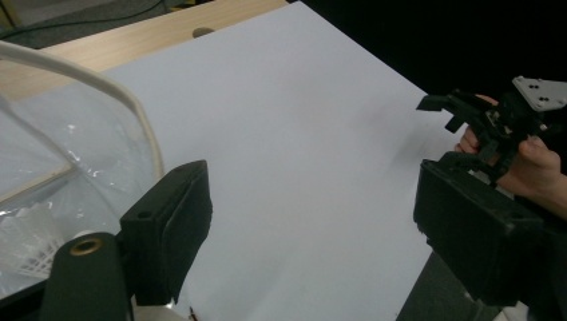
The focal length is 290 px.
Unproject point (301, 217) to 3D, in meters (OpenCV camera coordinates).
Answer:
(0.022, 0.072, 0.370)

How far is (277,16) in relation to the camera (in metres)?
0.591

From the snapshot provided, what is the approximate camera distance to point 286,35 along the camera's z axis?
56.6 centimetres

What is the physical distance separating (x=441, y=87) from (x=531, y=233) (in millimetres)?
690

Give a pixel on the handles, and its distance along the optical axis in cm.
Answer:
(134, 107), 14.4 cm

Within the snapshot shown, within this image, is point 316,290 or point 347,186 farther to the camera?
point 347,186

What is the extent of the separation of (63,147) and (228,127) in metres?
0.196

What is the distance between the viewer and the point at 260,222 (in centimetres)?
35.1

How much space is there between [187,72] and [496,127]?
17.39 inches

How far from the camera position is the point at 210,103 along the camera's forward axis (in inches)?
16.80

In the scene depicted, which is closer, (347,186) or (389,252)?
(389,252)

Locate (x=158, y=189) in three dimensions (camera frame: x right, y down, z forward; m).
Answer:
(-0.033, 0.008, 0.077)

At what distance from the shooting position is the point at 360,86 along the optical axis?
542mm

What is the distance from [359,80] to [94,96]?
43.2 cm

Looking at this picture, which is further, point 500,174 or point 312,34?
point 312,34

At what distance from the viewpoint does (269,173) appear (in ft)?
1.283

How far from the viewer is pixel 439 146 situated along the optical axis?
20.04 inches

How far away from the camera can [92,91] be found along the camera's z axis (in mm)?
385
